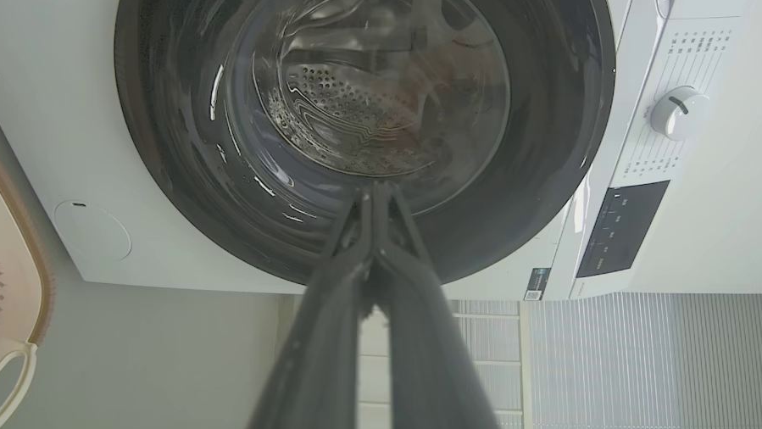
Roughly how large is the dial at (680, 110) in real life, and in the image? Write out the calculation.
Actual size: about 5.6 cm
Edges: (665, 136), (694, 89)
Size in the image = sqrt((694 - 665)^2 + (136 - 89)^2) = 55 px
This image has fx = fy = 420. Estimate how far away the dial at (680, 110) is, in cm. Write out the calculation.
Distance from the camera = focal length * actual size / size in the image = 420 * 5.6 / 55 = 42.8 cm
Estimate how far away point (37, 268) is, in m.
0.425
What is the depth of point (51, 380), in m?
0.609
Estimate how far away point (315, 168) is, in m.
0.565
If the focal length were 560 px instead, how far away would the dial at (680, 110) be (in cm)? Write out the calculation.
Distance from the camera = focal length * actual size / size in the image = 560 * 5.6 / 55 = 57.0 cm
